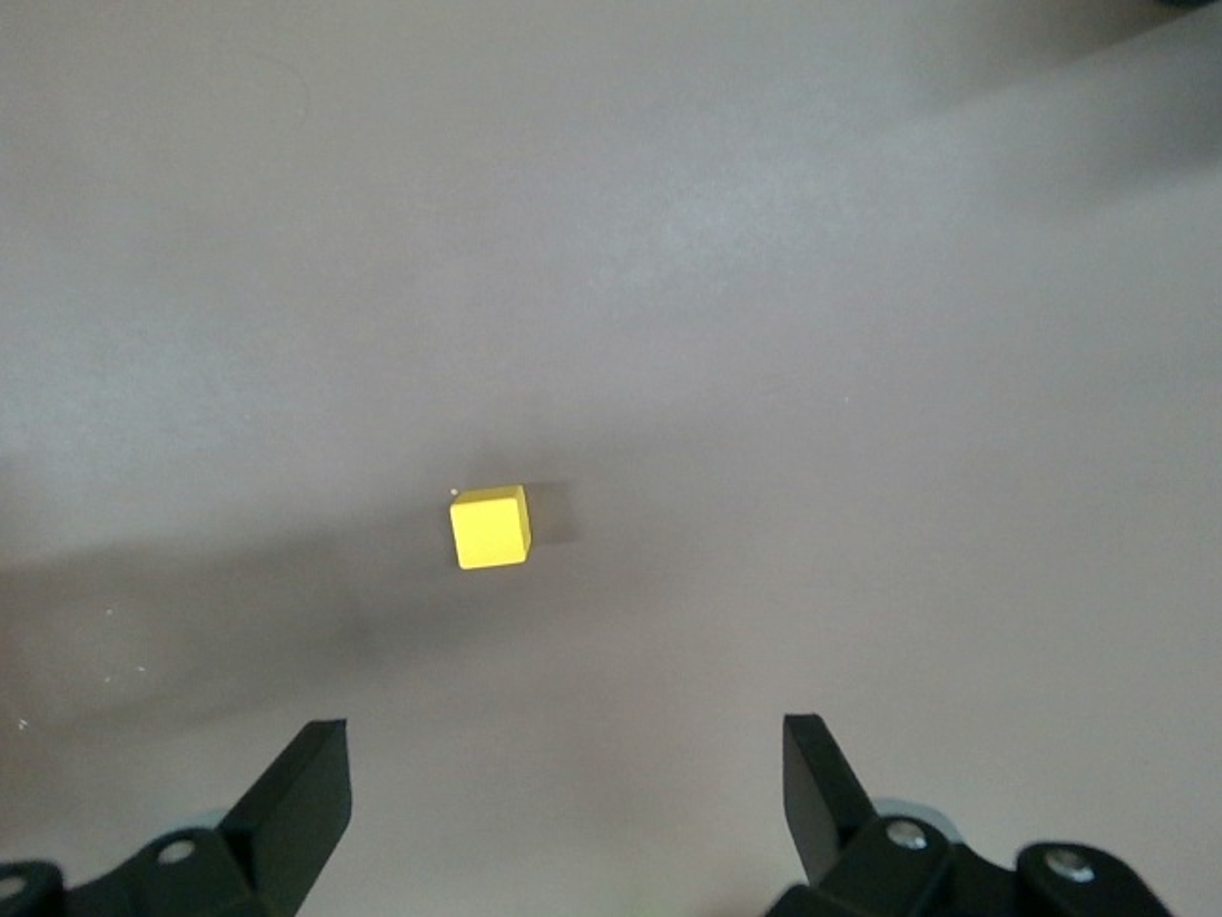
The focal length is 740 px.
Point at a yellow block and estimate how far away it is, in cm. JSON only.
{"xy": [489, 520], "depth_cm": 53.1}
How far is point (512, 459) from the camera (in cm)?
57.4
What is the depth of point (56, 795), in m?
0.64
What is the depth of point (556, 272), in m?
0.54
